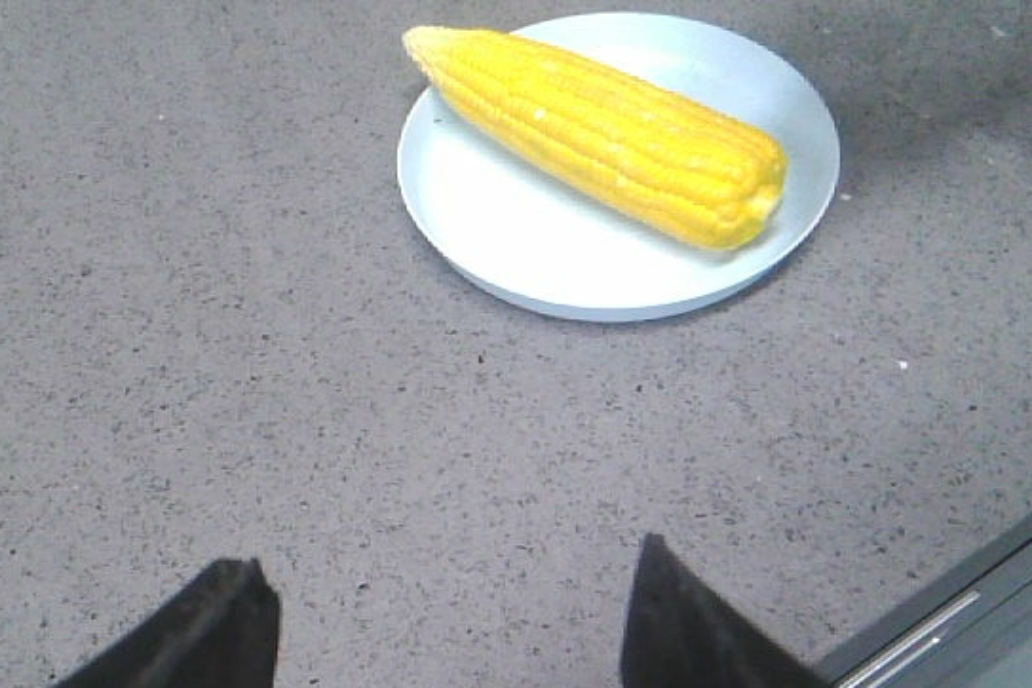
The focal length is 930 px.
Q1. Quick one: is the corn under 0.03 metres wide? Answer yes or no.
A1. No

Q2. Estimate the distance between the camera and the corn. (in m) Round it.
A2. 0.35

